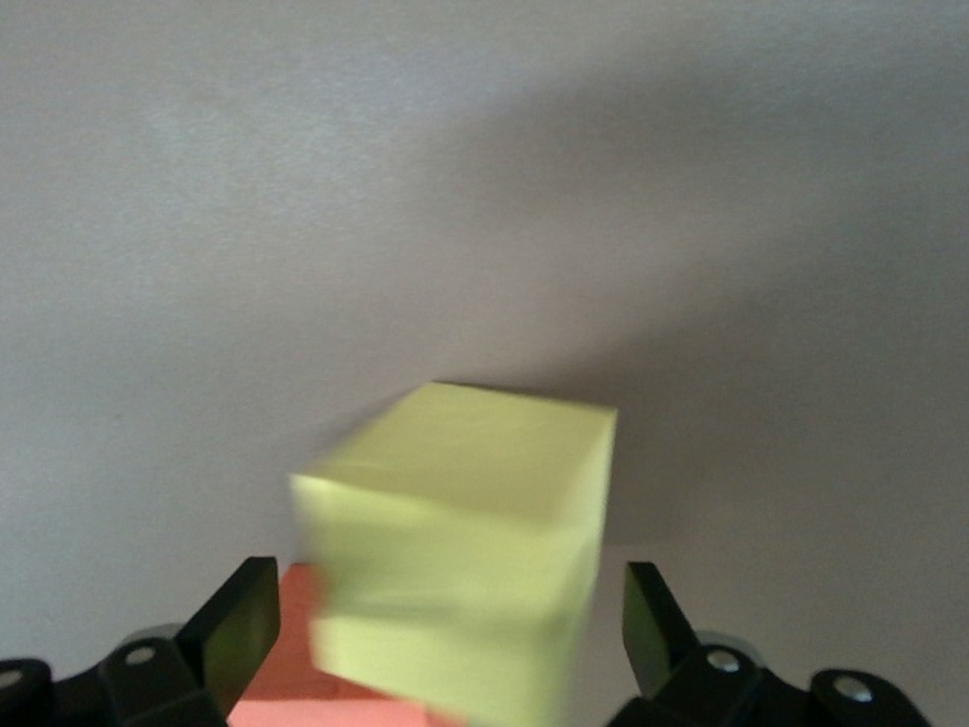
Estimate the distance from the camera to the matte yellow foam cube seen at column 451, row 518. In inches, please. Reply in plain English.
It's about 5 inches away.
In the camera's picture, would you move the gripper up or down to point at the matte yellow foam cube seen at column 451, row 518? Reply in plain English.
Nudge it up.
